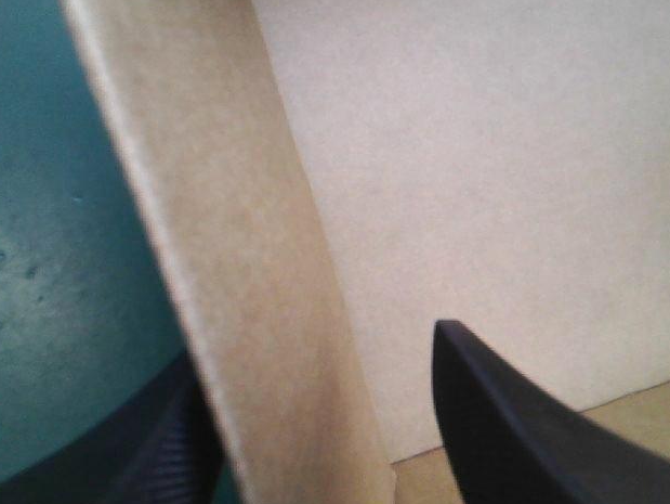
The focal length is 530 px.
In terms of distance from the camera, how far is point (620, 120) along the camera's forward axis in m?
0.186

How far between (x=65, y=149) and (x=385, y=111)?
4.01 inches

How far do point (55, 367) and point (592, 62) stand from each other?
208 millimetres

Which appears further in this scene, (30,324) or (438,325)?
(30,324)

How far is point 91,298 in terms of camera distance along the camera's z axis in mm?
179

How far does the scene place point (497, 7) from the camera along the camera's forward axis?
0.561ft

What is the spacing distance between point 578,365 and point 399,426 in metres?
0.070

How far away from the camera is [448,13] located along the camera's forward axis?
6.66 inches

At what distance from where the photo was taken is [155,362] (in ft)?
0.618

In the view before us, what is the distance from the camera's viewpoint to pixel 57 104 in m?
0.161

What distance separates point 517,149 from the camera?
183 mm

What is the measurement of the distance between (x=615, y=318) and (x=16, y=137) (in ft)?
0.698

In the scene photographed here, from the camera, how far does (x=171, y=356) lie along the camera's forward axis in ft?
0.619

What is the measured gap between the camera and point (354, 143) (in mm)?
175

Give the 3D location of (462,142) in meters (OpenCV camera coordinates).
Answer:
(0.043, -0.037, 0.180)

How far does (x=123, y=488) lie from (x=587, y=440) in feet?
0.194

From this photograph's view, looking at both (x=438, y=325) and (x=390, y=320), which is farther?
(x=390, y=320)

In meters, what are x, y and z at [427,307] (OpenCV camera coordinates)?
(0.033, 0.020, 0.192)

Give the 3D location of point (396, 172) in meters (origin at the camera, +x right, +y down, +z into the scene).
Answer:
(0.021, -0.027, 0.179)

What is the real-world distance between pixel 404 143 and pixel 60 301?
0.125m
